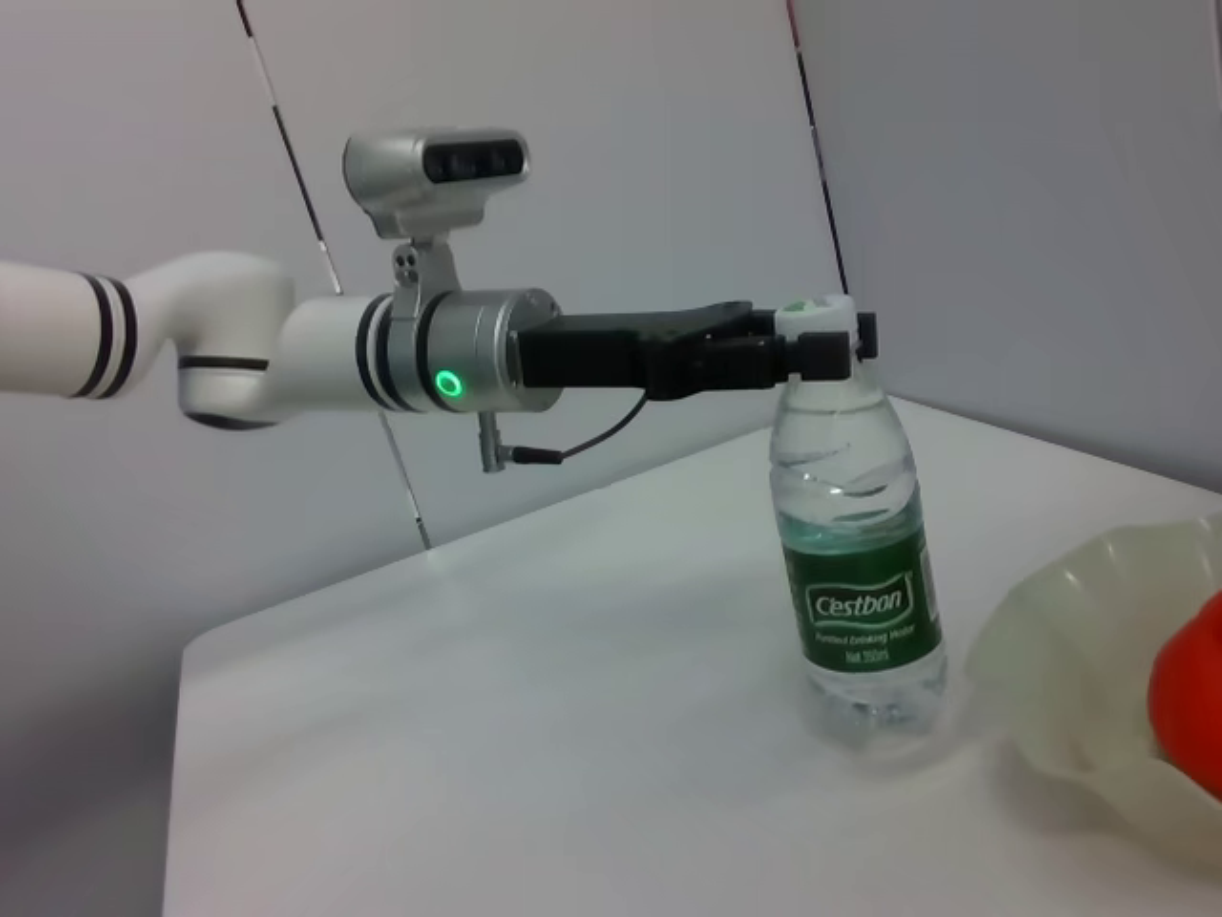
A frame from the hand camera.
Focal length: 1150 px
What's the camera depth reading for the bottle? Report lengths in cm. Answer in JSON. Answer: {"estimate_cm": 44.6}
What's the camera depth reading for the white cap? Report lengths in cm. Answer in JSON. Answer: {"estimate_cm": 43.2}
What gripper opening do I need for the bottle? Report lengths in cm. Answer in JSON. Answer: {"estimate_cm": 5.5}
I need the actual distance from the bottle at <846, 495> to the white cap at <825, 314>, not the on-screen one. Report lengths in cm. Answer in JSON. Answer: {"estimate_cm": 7.1}
